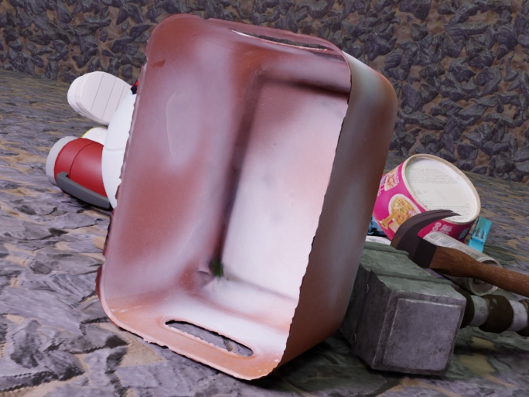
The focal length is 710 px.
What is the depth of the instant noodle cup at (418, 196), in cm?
111.0
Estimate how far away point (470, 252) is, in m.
0.961
